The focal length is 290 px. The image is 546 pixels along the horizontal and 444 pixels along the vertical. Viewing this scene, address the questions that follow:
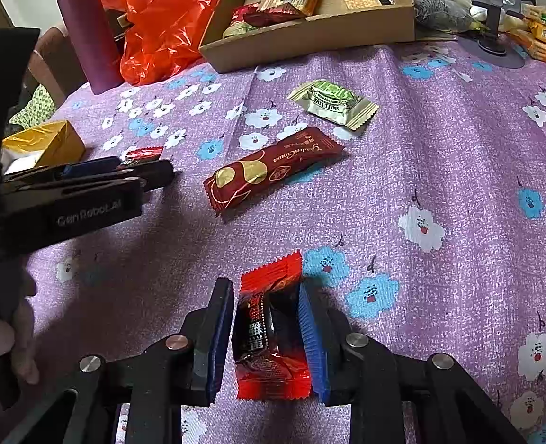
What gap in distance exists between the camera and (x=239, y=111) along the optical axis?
216 millimetres

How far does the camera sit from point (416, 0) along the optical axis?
0.222 meters

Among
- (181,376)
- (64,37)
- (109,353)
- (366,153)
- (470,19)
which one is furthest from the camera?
(64,37)

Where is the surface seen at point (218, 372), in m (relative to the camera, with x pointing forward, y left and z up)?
(0.077, 0.016, -0.044)

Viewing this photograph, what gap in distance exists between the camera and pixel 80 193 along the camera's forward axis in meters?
0.103

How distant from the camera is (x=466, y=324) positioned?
0.321 ft

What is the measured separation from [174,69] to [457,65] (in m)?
0.311

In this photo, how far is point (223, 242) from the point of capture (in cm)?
15.6

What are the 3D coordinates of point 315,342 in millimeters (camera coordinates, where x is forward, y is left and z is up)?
(81, -13, -36)

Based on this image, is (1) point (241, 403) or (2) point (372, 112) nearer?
(1) point (241, 403)

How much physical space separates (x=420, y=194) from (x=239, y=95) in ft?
0.562

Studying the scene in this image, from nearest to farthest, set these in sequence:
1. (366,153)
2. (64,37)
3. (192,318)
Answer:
1. (192,318)
2. (366,153)
3. (64,37)

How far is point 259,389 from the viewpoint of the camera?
9.3 cm

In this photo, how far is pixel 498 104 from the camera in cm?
15.7

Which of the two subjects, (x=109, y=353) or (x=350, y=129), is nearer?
(x=109, y=353)

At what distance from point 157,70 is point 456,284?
1.189ft

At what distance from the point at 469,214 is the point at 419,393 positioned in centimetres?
9.9

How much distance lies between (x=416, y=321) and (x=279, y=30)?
232 millimetres

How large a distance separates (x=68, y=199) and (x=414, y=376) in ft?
0.450

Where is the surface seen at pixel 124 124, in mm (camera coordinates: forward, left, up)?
(271, 158, 104)

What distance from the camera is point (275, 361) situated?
0.095 m

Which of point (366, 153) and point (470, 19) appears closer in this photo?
point (366, 153)

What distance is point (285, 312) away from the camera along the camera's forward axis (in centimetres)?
11.0
